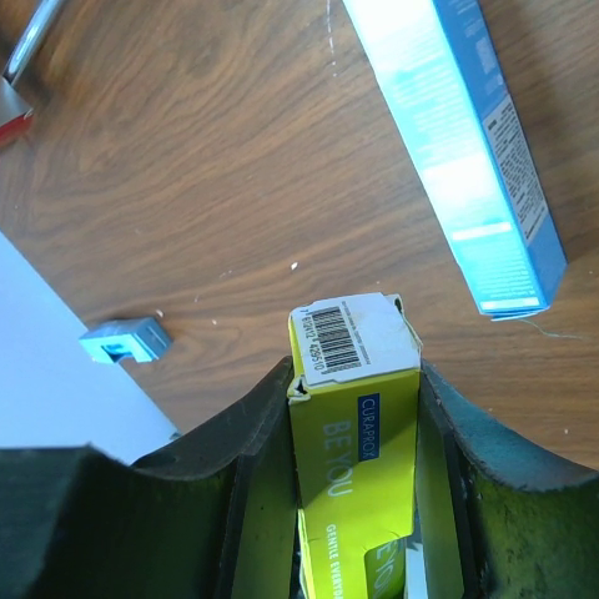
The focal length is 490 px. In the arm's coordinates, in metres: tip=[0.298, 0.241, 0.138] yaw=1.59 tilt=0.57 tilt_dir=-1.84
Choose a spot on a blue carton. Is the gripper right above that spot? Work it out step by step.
Blue carton: pixel (429, 49)
Where the gripper would land: (470, 229)
Offset right in the picture ≈ -0.024 m
Offset up in the picture ≈ 0.067 m
Picture right, in the arm's axes = (cos(yaw), sin(yaw)) = (cos(1.59), sin(1.59)) = (-0.019, 1.000)
Picture up, in the arm's axes = (-sin(yaw), cos(yaw)) = (-1.000, -0.019)
Move = offset right * picture right + offset up * picture up = -0.024 * (-0.019, 1.000) + 0.067 * (-1.000, -0.019) = (-0.067, -0.025) m
New position = tip + move = (0.298, 0.241) + (-0.067, -0.025) = (0.231, 0.216) m
Distance to move = sqrt((-0.067)^2 + (-0.025)^2) = 0.072 m
Lined up (within 0.02 m)? 0.072 >= 0.02, so no
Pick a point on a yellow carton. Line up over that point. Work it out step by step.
Yellow carton: pixel (355, 387)
Where the gripper would land: (470, 229)
Offset right in the picture ≈ 0.013 m, ignoring height (the point only appears left of the landing spot because of the viewpoint)
Offset up in the picture ≈ 0.024 m, ignoring height (the point only appears below the landing spot because of the viewpoint)
Picture right, in the arm's axes = (cos(yaw), sin(yaw)) = (cos(1.59), sin(1.59)) = (-0.019, 1.000)
Picture up, in the arm's axes = (-sin(yaw), cos(yaw)) = (-1.000, -0.019)
Move = offset right * picture right + offset up * picture up = 0.013 * (-0.019, 1.000) + 0.024 * (-1.000, -0.019) = (-0.024, 0.013) m
New position = tip + move = (0.298, 0.241) + (-0.024, 0.013) = (0.274, 0.254) m
Distance to move = sqrt((-0.024)^2 + 0.013^2) = 0.027 m
Lined up before the move (within 0.02 m)? 0.027 >= 0.02, so no
